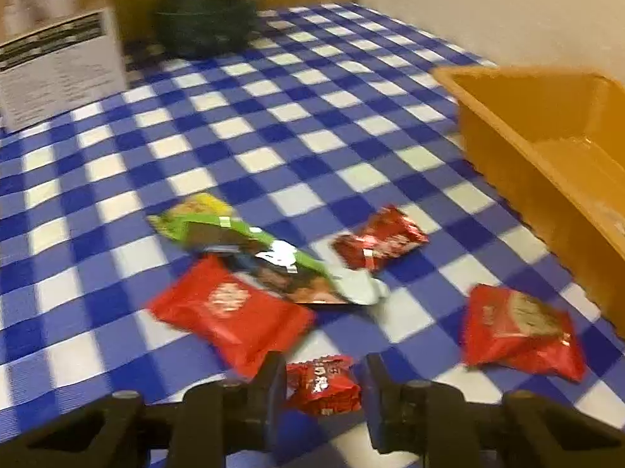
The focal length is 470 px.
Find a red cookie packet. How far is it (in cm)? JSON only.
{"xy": [325, 388], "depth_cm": 14.4}
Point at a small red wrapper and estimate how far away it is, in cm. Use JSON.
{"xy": [248, 323], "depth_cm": 21.5}
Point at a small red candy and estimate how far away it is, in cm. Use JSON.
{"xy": [388, 234], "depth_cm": 27.8}
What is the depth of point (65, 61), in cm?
37.1
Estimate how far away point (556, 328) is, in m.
0.216
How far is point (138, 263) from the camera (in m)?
0.266
